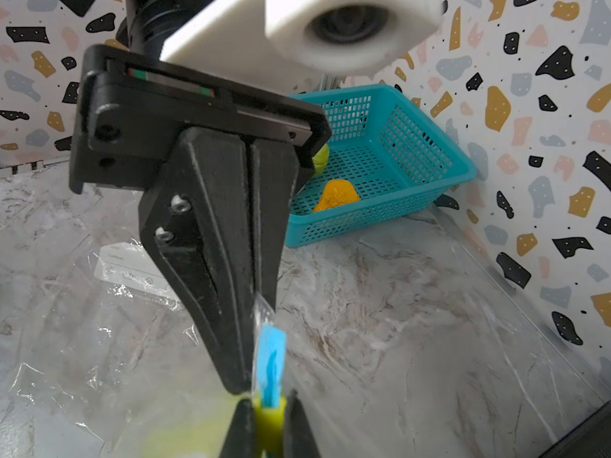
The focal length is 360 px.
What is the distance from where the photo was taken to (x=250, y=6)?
0.287 feet

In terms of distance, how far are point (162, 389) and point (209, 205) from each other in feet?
1.21

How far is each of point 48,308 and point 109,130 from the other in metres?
0.44

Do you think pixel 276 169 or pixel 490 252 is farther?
pixel 490 252

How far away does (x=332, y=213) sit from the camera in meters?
0.48

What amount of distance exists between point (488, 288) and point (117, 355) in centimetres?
53.9

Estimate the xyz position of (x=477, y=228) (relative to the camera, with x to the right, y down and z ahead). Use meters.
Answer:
(0.293, -0.002, 0.654)

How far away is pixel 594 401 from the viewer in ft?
1.67

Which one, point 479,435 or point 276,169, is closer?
point 276,169

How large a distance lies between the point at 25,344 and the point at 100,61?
0.44m

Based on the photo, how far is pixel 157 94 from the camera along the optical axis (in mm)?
106

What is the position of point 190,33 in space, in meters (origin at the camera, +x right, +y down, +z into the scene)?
(-0.036, -0.056, 0.104)

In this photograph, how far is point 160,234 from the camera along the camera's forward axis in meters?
0.14

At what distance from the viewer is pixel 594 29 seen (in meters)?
0.45

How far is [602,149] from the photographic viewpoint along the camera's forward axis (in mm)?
478

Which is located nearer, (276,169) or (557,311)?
(276,169)

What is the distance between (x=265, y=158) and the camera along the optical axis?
12.8cm

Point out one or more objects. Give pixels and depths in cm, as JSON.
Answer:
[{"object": "slider", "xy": [268, 426], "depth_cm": 9.0}, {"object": "bag", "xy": [271, 356], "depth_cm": 9.8}]
